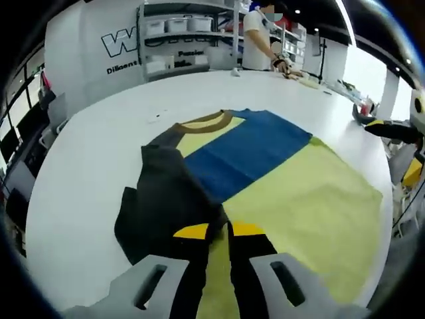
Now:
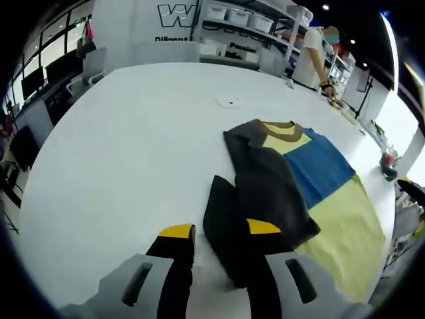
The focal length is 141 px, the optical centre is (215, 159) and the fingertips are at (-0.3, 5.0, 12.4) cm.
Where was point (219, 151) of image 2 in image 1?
[137, 165]
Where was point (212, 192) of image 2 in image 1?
[122, 204]
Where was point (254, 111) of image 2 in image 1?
[180, 115]
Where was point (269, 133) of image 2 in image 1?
[187, 132]
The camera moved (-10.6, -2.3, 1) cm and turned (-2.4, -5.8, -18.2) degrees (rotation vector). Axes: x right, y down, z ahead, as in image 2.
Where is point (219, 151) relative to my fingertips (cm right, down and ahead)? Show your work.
Match in image 1: (137, 165)
Lens distortion: too large to triangulate
Depth by eye ~ 19.8 cm
Right of the camera = (x - centre x) * depth / focal length = (219 - 215) * 19.8 / 141 = 0.6 cm
Down from the camera = (y - centre y) * depth / focal length = (151 - 159) * 19.8 / 141 = -1.1 cm
Offset = (right, down, depth) - fingertips = (0.6, -1.1, 19.8) - (-0.3, 5.0, 12.4) = (0.9, -6.1, 7.4) cm
If I closed now, would that point be between the fingertips? no
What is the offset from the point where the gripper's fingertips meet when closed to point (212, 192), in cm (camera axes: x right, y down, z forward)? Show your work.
Match in image 1: (122, 204)
Lens distortion: too large to triangulate
Depth by eye ~ 14.5 cm
Right of the camera = (x - centre x) * depth / focal length = (212 - 215) * 14.5 / 141 = -0.3 cm
Down from the camera = (y - centre y) * depth / focal length = (192 - 159) * 14.5 / 141 = 3.4 cm
Offset = (right, down, depth) - fingertips = (-0.3, 3.4, 14.5) - (-0.3, 5.0, 12.4) = (0.0, -1.6, 2.1) cm
If I closed now, would that point be between the fingertips? no
